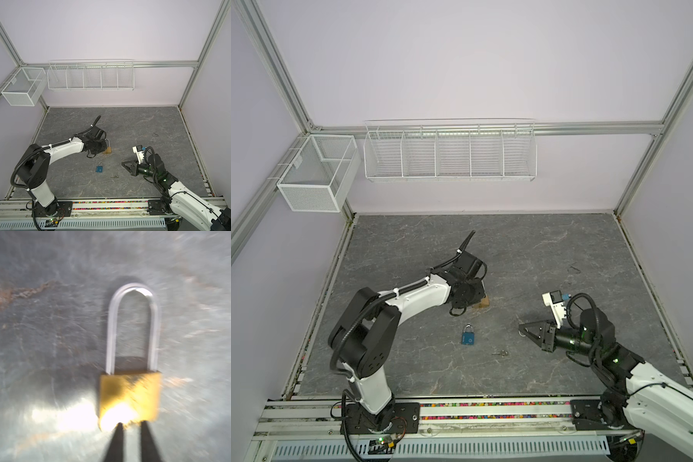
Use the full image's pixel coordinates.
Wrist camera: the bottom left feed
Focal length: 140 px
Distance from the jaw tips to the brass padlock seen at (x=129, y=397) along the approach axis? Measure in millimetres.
~30 mm.
